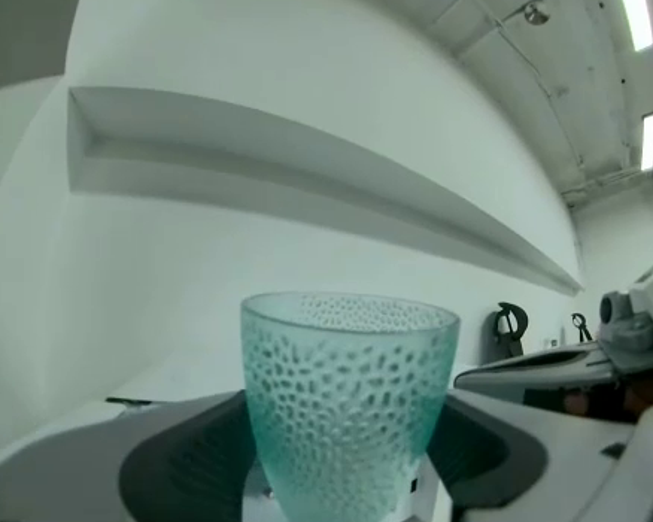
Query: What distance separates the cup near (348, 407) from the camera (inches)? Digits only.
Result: 1.9
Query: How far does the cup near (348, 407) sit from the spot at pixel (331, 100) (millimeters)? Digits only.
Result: 594
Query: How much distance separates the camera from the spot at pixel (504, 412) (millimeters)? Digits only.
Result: 42
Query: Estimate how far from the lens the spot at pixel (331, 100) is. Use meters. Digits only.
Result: 0.475
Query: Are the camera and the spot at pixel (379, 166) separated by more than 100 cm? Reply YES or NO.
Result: NO
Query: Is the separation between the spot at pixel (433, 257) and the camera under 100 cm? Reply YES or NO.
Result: YES
